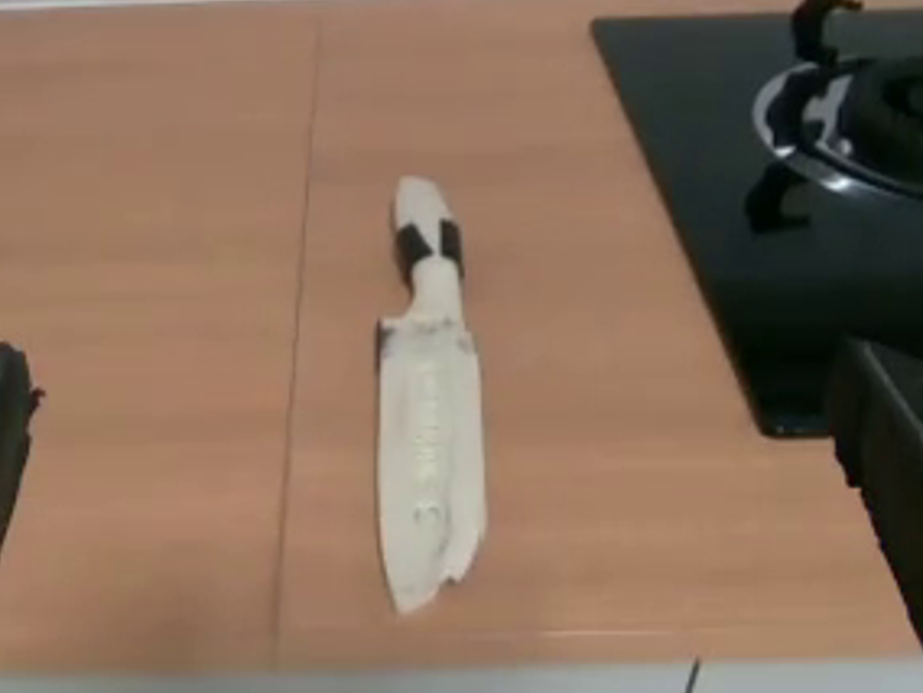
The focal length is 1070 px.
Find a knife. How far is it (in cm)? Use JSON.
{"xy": [430, 512], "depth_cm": 35.3}
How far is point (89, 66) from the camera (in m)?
0.624
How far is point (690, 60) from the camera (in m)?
0.594
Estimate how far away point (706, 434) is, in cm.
37.9
